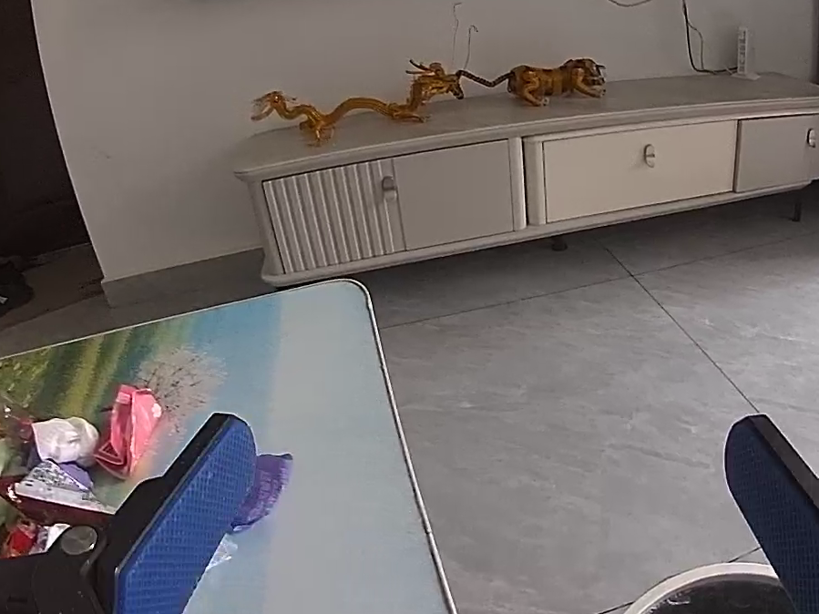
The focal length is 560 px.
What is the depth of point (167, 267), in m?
1.452
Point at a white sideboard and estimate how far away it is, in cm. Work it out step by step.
Location: (497, 170)
Edges: (546, 106), (568, 230)
Apparent size = √((568 − 546)² + (230 − 106)²) = 126 px
True size ≈ 31.2 cm
Distance = focal length × true size ÷ apparent size = 560 × 31.2 ÷ 126 = 138.7 cm
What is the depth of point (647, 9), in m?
1.471
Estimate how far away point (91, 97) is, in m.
1.178
